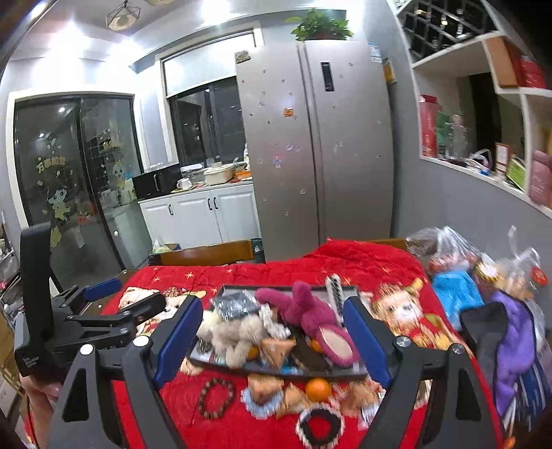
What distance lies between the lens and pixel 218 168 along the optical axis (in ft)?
5.883

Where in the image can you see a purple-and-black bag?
(510,345)

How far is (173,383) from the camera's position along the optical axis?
29.0 cm

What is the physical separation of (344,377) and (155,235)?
2.259 m

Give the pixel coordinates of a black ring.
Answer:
(321, 426)

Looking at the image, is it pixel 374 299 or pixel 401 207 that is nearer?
pixel 374 299

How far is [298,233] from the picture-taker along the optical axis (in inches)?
54.90

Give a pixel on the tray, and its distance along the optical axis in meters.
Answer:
[344,372], 0.252 meters

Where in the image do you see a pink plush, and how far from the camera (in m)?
(311,317), 0.315 m

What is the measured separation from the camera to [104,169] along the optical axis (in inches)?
58.51

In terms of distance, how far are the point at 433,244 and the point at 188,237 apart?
199.3 centimetres

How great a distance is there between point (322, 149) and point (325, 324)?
1063mm

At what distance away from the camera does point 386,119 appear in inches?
38.23

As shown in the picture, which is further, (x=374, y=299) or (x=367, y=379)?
(x=374, y=299)

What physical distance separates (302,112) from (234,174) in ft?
3.372

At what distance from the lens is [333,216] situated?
51.28 inches

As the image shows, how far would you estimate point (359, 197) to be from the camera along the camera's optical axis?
3.995 feet

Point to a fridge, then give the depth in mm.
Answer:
(317, 148), 1129 mm

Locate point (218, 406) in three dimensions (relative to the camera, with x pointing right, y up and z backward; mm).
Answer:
(-86, -268, -253)

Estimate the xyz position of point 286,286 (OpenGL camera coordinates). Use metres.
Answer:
(0.032, -0.105, -0.456)

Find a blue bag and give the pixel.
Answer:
[455,294]

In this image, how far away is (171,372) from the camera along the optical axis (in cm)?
6.7

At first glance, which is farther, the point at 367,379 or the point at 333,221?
the point at 333,221
